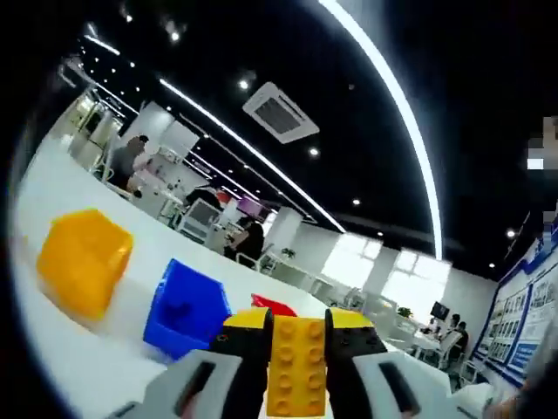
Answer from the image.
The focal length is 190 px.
whether the yellow block at (296, 371) is farther from the viewer than the blue bin at (186, 310)
=> No.
If you measured from the camera, how much farther would the point at (159, 155) be than the point at (238, 277)? (in centimeters) Roughly is fine.
=> 199cm, approximately.
Work out how far the point at (169, 229) is from the camera's viewpoint. (in centimeters) Roughly is fine.
=> Its depth is about 72cm.
